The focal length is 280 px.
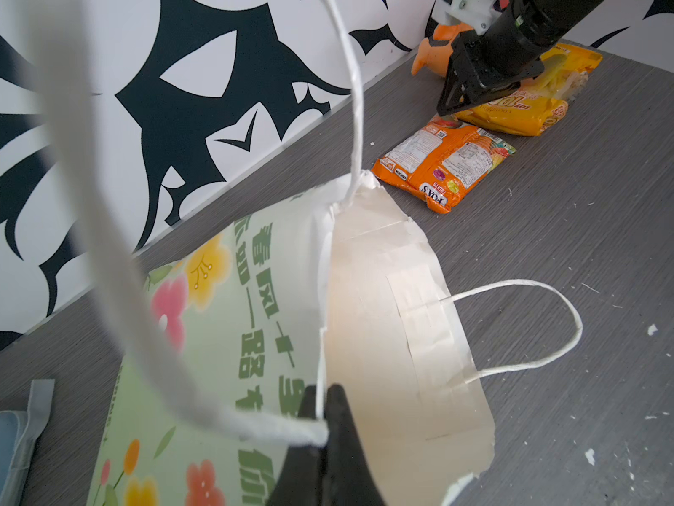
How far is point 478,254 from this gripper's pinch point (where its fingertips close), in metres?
0.322

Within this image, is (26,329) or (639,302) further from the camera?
(26,329)

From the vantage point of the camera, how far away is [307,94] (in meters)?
0.494

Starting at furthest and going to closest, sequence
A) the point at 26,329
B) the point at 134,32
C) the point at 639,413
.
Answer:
the point at 26,329
the point at 134,32
the point at 639,413

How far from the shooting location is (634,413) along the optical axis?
0.274m

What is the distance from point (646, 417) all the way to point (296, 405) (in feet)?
1.154

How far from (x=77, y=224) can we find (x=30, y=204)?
5.3 centimetres

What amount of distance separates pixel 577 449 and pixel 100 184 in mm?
594

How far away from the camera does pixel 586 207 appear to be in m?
0.367

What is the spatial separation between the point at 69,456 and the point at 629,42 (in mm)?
1005

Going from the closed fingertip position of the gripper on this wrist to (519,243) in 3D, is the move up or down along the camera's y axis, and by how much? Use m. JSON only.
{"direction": "up", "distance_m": 0.060}

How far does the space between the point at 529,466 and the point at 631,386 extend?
0.398 ft

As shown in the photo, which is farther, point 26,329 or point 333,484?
point 26,329

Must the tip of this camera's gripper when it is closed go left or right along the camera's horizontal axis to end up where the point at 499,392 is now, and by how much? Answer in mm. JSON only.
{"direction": "right", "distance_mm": 165}

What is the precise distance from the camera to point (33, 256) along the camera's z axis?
1.192 feet

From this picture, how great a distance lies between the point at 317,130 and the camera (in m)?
0.499

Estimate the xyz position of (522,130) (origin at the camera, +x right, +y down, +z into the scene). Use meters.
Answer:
(0.251, -0.157, 0.395)

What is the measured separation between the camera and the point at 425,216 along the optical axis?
39.3 centimetres

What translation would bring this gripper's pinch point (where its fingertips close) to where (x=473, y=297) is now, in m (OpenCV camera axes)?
(0.162, -0.001, 0.241)

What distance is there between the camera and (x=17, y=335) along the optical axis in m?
0.409

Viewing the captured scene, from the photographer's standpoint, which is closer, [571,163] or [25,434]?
[25,434]

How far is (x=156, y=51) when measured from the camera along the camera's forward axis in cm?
32.4

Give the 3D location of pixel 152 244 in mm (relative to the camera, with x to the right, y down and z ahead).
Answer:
(-311, -14, 458)

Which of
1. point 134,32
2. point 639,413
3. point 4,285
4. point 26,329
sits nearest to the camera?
point 639,413

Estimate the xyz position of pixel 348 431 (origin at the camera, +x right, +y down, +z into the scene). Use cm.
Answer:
(0.3, 4.3, 7.4)

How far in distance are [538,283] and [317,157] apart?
345 mm

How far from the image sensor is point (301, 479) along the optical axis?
2.41 inches
